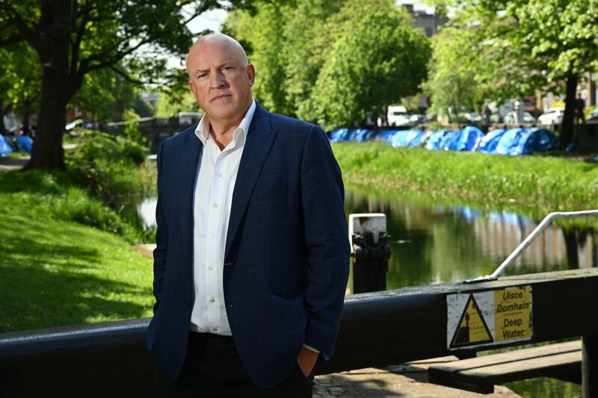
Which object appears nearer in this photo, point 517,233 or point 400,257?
point 400,257

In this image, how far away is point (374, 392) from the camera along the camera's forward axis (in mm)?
7543

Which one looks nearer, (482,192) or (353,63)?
(482,192)

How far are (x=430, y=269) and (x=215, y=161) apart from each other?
48.0 feet

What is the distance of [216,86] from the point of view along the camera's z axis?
10.8 feet

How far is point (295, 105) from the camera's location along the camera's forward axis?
69.6m

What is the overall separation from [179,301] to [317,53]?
6374 centimetres

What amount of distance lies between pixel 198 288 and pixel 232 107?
0.59 meters

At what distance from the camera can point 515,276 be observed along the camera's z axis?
530cm

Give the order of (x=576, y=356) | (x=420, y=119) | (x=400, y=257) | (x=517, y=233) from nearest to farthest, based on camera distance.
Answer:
(x=576, y=356)
(x=400, y=257)
(x=517, y=233)
(x=420, y=119)

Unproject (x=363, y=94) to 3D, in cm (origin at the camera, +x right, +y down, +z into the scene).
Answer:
(361, -585, 5838)

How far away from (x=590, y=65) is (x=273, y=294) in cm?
2847

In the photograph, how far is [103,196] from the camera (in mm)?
29469

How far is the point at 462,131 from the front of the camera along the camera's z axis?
45688 mm

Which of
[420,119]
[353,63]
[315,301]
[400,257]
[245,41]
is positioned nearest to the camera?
[315,301]

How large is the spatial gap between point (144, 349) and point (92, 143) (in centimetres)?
3081

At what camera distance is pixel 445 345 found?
16.0 ft

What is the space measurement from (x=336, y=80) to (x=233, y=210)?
187 ft

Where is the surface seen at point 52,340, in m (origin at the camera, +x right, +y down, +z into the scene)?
(-0.92, 0.53, 3.91)

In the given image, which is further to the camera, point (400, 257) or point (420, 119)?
point (420, 119)

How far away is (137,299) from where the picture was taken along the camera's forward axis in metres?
10.9

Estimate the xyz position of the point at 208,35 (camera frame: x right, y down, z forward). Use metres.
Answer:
(-0.29, -0.53, 3.35)

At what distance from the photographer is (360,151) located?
147 ft
